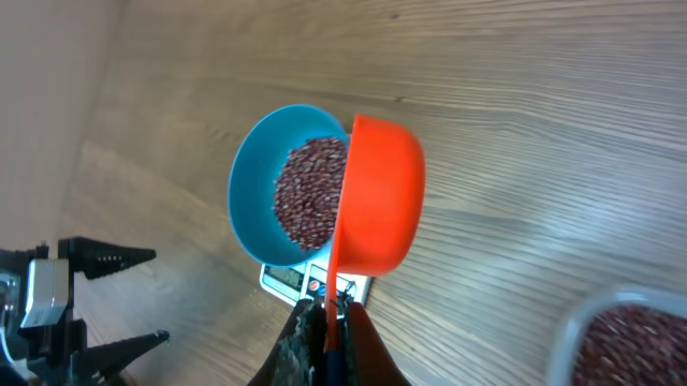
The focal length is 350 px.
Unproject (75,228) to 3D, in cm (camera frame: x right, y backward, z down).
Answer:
(-63.3, -82.5, 9.0)

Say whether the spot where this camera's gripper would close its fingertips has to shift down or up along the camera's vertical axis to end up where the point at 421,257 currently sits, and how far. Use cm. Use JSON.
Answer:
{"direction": "down", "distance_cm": 3.6}

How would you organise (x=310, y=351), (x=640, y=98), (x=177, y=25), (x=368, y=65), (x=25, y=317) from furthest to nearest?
(x=177, y=25) → (x=368, y=65) → (x=640, y=98) → (x=25, y=317) → (x=310, y=351)

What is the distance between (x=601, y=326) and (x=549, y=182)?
12.5 centimetres

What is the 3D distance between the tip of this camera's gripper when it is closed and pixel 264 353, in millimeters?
422

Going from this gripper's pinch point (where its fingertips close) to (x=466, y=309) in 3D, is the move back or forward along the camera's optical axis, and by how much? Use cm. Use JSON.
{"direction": "forward", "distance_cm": 24.3}

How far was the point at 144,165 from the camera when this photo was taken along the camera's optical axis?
2.299ft

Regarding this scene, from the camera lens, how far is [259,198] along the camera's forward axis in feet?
1.37

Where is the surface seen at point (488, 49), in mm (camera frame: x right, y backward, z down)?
(157, -366, -150)

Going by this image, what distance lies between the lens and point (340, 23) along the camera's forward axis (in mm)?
481

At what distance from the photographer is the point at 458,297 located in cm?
34.3

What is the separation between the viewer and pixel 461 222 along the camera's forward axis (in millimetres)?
354

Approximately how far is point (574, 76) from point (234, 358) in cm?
53.0

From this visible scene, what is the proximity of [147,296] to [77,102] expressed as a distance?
1.850 feet

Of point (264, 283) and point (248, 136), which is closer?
point (248, 136)

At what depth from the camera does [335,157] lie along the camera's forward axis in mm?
379

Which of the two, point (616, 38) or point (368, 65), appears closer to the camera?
point (616, 38)

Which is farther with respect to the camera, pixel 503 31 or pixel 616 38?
pixel 503 31

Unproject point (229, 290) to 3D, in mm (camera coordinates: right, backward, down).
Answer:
(-165, -516, 147)

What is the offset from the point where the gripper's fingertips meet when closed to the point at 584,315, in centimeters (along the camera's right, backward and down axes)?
(18.4, -16.5, 5.9)

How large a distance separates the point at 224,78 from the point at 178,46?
0.19 metres

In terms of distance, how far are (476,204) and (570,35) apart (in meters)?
0.18

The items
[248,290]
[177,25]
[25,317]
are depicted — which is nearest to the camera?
[25,317]

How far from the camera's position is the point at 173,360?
560 millimetres

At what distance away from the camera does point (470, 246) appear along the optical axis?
0.34 meters

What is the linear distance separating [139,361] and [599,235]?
70.7 centimetres

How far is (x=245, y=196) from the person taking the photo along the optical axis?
1.333 ft
